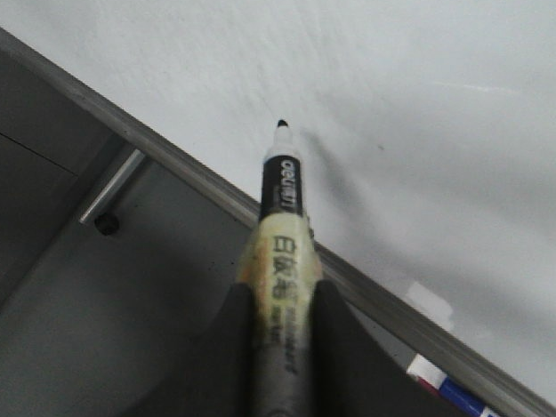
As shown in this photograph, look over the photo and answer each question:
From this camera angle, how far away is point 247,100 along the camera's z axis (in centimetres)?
22.0

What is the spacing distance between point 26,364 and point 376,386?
5.040 ft

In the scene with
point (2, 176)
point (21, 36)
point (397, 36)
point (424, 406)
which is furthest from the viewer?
point (2, 176)

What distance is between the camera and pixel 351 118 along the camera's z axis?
187 mm

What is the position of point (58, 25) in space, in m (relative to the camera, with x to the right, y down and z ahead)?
(-0.145, -0.121, 0.290)

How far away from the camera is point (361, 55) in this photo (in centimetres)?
17.1

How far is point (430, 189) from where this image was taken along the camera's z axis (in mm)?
179

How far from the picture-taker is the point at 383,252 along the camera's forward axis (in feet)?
0.685

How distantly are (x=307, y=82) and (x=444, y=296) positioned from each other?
0.115 meters

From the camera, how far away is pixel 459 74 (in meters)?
0.151

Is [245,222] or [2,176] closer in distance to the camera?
[245,222]

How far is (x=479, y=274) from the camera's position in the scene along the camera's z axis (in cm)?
18.2

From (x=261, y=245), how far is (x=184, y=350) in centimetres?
4.3

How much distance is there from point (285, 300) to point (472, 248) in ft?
0.349

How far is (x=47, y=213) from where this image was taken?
132.6 cm

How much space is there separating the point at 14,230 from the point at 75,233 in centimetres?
16.6

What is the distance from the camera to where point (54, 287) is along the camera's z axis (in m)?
1.359

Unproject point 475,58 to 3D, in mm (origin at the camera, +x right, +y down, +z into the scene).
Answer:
(66, -51, 146)

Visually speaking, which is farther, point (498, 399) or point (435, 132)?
point (498, 399)

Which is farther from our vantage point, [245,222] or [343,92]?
[245,222]

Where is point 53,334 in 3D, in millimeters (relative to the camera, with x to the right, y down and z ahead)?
(-663, 373, 1316)

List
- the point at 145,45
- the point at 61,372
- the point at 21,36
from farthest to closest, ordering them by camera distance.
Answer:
the point at 61,372 → the point at 21,36 → the point at 145,45

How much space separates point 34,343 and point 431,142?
1470 millimetres
